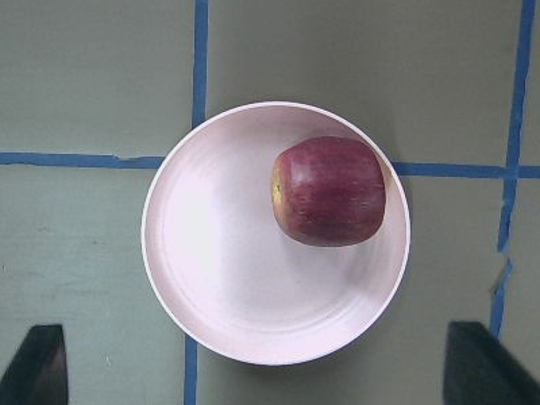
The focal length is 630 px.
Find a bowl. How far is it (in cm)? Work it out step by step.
Pixel: (267, 299)
Opposite edges: (142, 233), (409, 233)
Span in the image = 409 - 142 = 267 px
Actual span: about 19.7 cm
Distance from the camera = focal length * actual span / span in the image = 630 * 19.7 / 267 = 46.5 cm
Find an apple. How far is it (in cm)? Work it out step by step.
Pixel: (327, 180)
Opposite edges: (272, 191), (384, 191)
Span in the image = 384 - 272 = 112 px
Actual span: about 7.5 cm
Distance from the camera = focal length * actual span / span in the image = 630 * 7.5 / 112 = 42.2 cm
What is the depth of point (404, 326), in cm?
50.0
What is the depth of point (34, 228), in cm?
49.7
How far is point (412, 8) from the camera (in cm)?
46.7
